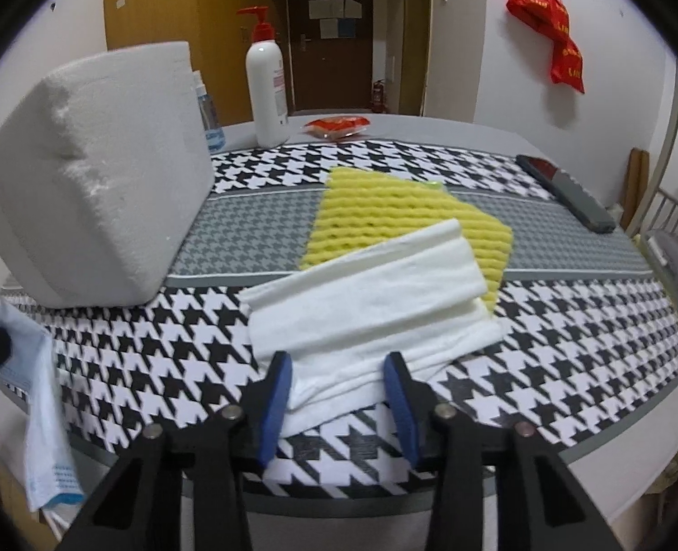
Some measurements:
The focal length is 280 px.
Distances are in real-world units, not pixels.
direct distance the spot at pixel (490, 334)–the spot at pixel (158, 181): 22 centimeters
the spot at pixel (286, 117) distance from viewpoint: 32 centimeters
range to the spot at pixel (399, 183): 14 centimeters
measured distance the spot at pixel (443, 406) to the spot at pixel (286, 117): 37 centimeters
